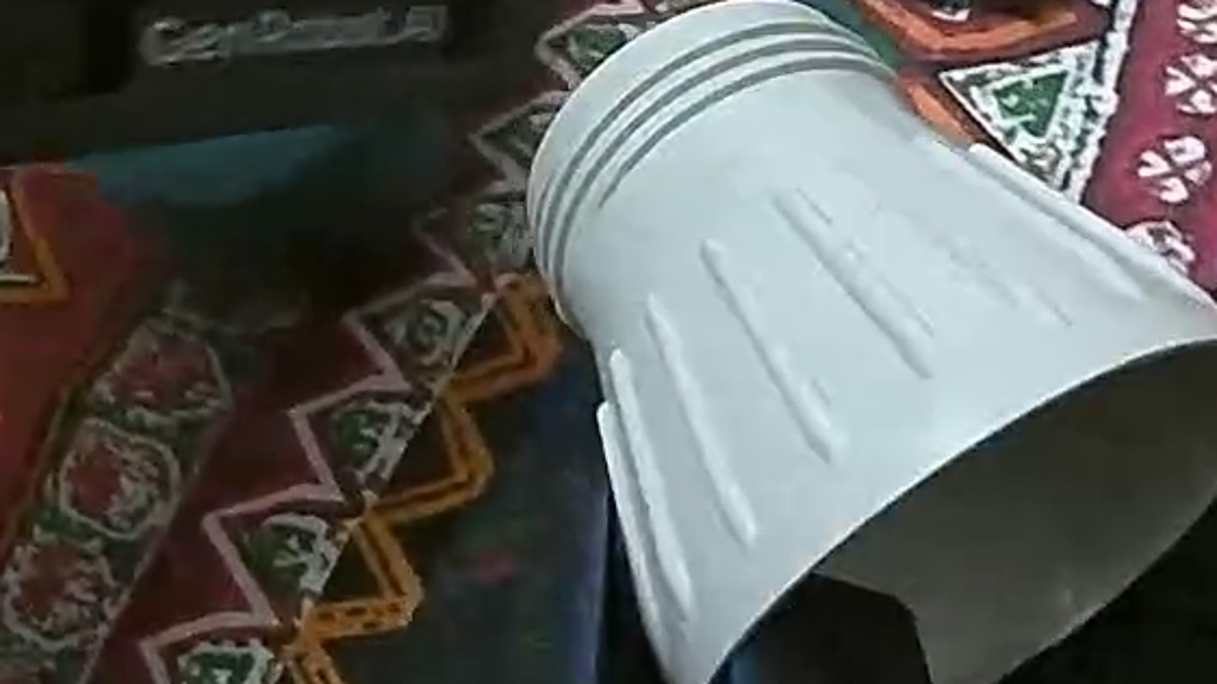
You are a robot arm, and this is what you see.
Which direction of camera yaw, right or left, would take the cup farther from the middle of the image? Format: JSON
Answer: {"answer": "left"}
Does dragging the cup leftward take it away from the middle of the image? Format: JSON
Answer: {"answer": "no"}
